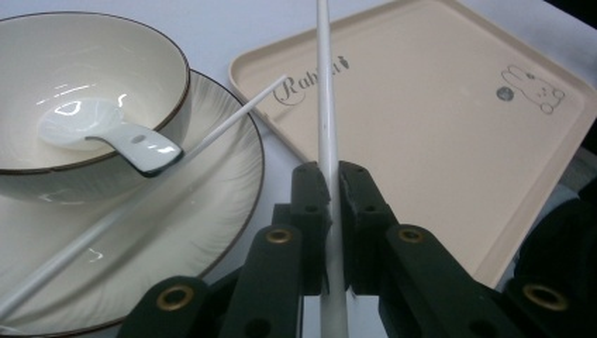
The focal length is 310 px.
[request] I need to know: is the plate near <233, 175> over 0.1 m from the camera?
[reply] yes
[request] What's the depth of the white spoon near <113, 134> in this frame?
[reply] approximately 12.8 cm
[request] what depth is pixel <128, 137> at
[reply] approximately 12.3 cm
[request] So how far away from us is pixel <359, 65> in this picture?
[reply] approximately 31.5 cm
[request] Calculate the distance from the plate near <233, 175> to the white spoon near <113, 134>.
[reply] approximately 8.5 cm
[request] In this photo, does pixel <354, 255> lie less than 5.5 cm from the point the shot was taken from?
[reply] no
